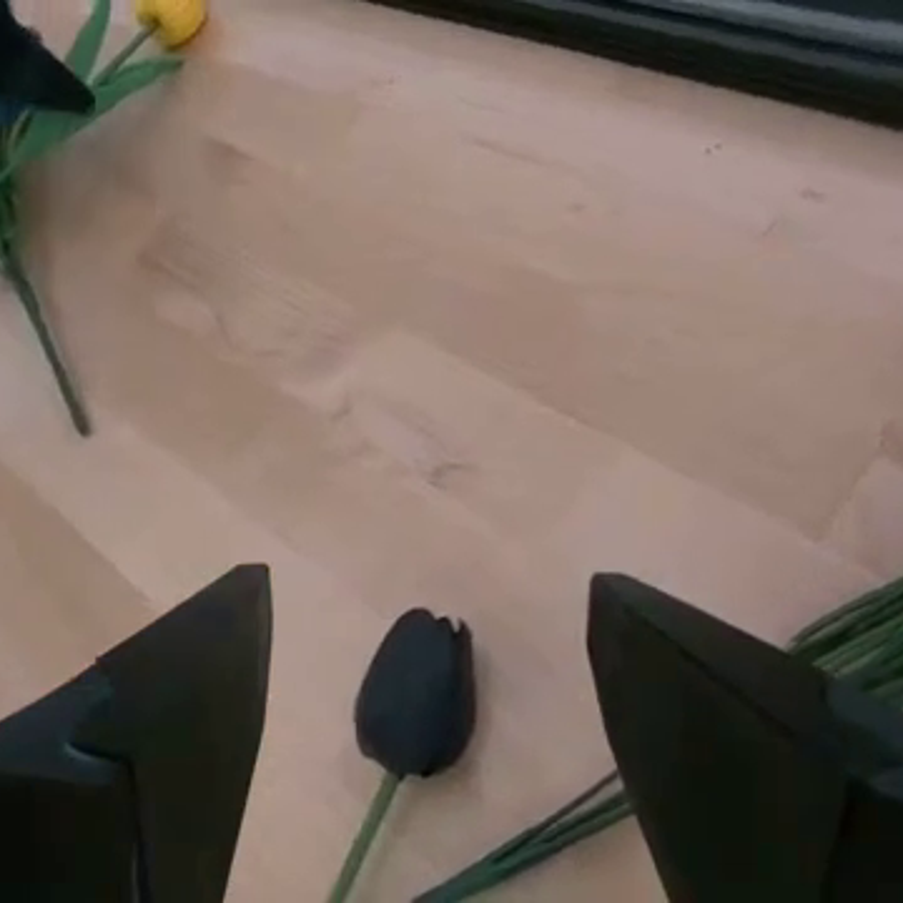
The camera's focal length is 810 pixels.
If I wanted my jaws lined up with the green stem at pixel (392, 778), how far would I slide sideways? I need it in millimetres.
Answer:
1 mm left.
How far are you from the dark bud at pixel (415, 701)? Measure from the fingertips. I need it in millimetres.
Answer:
Around 123 mm.
Which vertical way does the arm shift, in its camera's picture, to aim straight at the green stem at pixel (392, 778)?
Answer:
Down.
